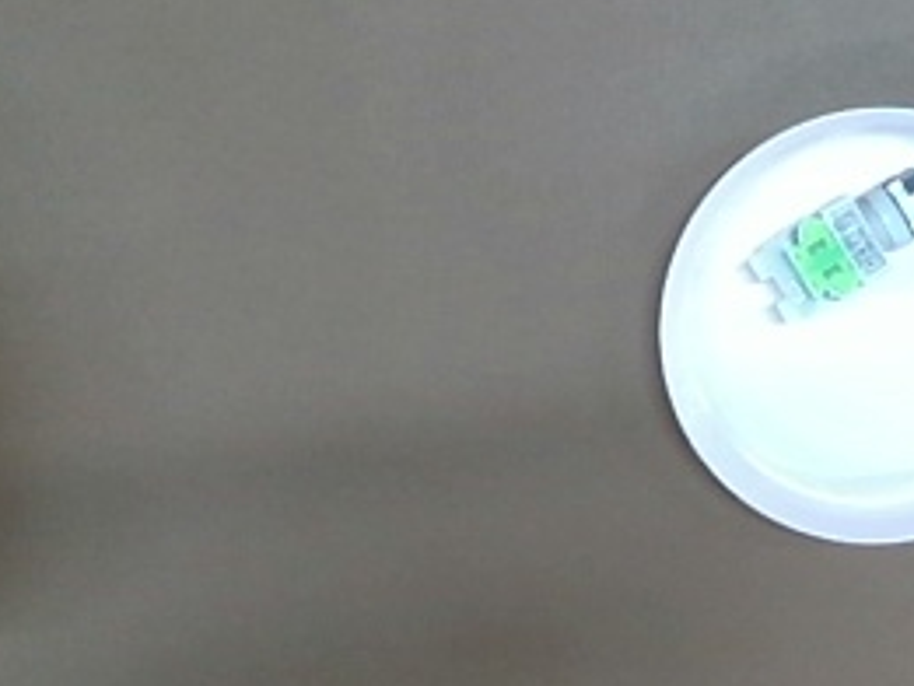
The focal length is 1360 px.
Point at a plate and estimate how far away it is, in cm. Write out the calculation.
Location: (877, 421)
Endpoints: (878, 110), (878, 540)
Apparent size = 540 - 110 = 430 px
Actual size ≈ 18.3 cm
Depth = focal length × actual size / apparent size = 1360 × 18.3 / 430 = 57.9 cm
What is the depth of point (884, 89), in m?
0.571
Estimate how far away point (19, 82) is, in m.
0.583
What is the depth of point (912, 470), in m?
0.600
